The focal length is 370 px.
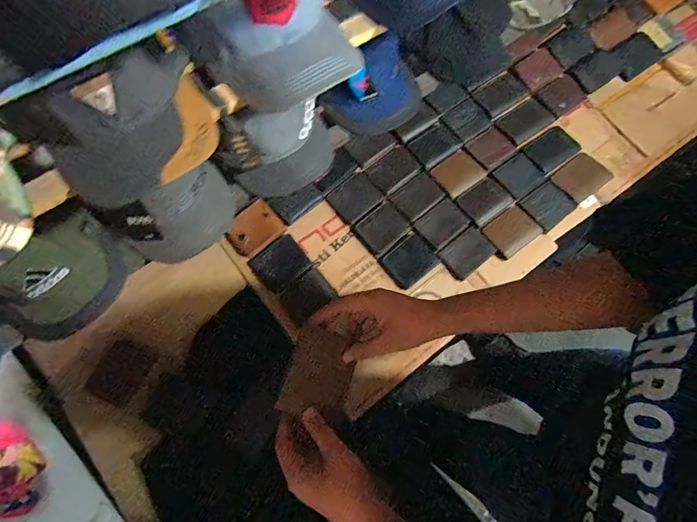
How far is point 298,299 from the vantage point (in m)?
0.81

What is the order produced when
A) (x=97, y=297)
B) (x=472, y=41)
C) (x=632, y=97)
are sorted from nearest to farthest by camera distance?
(x=97, y=297) → (x=472, y=41) → (x=632, y=97)

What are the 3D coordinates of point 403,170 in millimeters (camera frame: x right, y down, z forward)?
(134, -221, 902)

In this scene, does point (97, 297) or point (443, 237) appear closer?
point (97, 297)

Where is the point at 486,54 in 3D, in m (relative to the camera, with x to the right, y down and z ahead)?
(0.302, -0.452, 0.814)

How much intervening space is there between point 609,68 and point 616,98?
8.6 cm

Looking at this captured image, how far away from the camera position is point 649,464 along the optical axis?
9.52 inches

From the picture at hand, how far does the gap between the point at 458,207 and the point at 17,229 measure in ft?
2.57

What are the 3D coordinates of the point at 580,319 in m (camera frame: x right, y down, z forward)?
(0.496, 0.126, 0.792)

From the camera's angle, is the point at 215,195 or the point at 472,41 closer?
the point at 215,195

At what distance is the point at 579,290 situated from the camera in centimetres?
82.5

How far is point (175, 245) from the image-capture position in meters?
0.59

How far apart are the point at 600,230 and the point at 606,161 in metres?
0.20

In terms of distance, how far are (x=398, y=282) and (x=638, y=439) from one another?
0.60 m

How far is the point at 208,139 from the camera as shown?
1.364 ft

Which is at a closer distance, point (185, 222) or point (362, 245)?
point (185, 222)

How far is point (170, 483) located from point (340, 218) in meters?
0.66

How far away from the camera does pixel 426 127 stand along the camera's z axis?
2.951 ft

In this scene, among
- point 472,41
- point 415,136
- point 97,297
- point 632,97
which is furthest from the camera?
point 632,97

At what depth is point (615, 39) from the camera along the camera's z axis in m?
1.01

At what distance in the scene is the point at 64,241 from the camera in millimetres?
524

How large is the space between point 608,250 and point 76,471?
1.22 metres

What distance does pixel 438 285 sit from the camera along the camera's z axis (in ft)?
2.72
